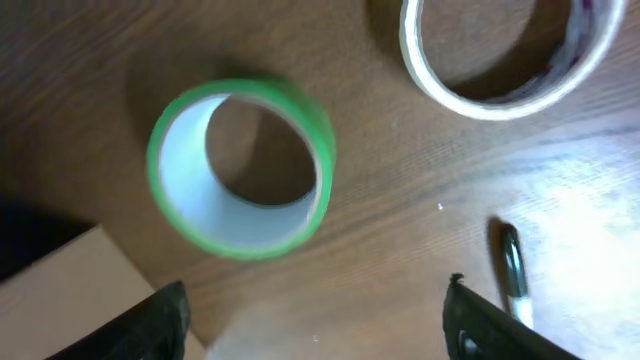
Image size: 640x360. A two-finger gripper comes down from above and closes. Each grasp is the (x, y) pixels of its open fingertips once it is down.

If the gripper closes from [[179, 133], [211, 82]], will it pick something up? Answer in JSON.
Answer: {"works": false, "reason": "too_narrow"}

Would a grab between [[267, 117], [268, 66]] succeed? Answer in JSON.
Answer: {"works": true}

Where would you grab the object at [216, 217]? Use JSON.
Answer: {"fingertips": [[169, 85], [220, 132]]}

